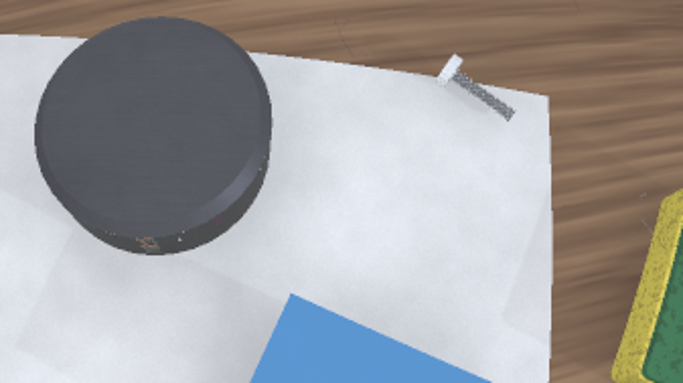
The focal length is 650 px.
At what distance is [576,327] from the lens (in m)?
0.251

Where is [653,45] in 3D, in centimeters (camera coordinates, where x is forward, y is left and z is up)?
(30.3, -15.9, 7.6)

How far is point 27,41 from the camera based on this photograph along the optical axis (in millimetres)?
256

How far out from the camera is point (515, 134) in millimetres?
271

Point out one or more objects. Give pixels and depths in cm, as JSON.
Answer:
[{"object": "can", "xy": [155, 134], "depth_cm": 21.3}, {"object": "bolt", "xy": [471, 88], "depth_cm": 26.5}]

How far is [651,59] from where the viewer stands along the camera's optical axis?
0.983ft

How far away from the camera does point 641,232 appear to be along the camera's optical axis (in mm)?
269

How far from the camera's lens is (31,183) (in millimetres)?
237

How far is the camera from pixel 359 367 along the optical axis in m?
0.196

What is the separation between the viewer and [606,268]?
0.857 feet
